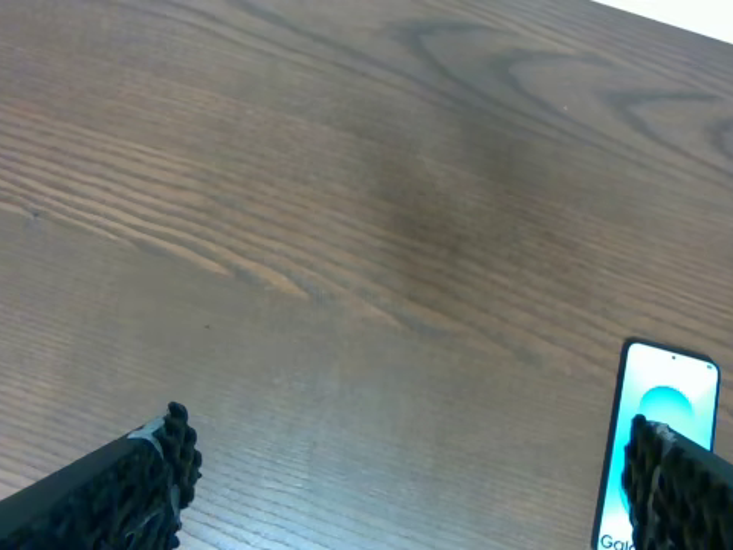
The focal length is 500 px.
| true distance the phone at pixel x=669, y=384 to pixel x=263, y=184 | 34.9 centimeters |
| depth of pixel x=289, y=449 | 35.1 centimeters |
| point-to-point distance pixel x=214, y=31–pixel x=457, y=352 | 34.2 centimeters |
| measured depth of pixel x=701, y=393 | 34.8 centimeters |
